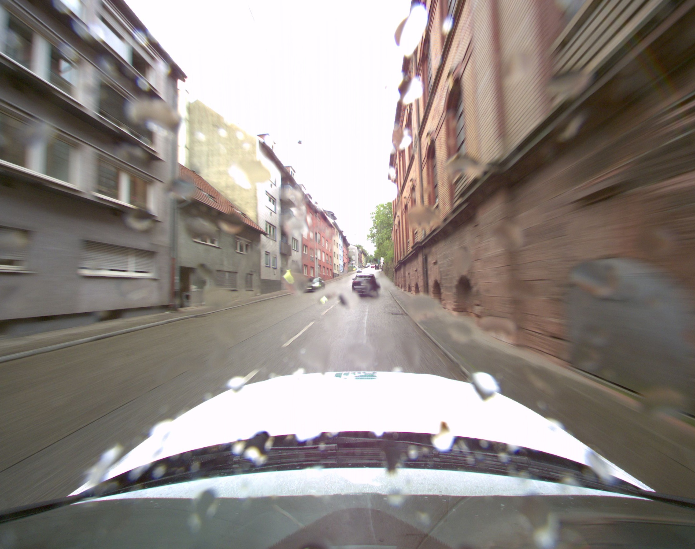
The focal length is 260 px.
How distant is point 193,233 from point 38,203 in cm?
663

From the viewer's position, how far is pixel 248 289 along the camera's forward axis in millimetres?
19893

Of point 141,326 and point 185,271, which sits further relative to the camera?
point 185,271

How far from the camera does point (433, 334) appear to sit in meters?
6.19

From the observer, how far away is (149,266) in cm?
1148

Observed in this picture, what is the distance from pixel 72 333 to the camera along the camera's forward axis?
751cm

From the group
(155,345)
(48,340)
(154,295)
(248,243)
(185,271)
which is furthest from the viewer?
(248,243)

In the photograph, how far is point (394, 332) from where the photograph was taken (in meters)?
6.80

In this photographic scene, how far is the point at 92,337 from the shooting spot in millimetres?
7188

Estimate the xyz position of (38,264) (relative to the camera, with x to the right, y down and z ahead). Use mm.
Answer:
(-9072, -233, 7508)

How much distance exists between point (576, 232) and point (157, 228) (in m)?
14.4

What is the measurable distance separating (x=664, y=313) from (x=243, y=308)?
14.2m

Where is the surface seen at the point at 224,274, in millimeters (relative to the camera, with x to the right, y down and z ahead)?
(-8279, 85, 16802)

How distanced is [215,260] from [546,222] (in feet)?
53.6

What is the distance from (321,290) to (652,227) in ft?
79.0

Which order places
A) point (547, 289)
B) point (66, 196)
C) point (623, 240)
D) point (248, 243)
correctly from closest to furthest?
1. point (623, 240)
2. point (547, 289)
3. point (66, 196)
4. point (248, 243)

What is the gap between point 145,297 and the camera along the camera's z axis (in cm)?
1095

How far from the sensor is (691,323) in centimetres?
224

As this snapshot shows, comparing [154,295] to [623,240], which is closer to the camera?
[623,240]

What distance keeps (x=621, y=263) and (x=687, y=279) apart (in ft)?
2.11

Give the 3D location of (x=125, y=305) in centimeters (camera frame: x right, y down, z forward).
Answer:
(-880, 125, 1010)

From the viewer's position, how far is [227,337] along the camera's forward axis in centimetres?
658

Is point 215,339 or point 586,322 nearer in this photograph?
point 586,322
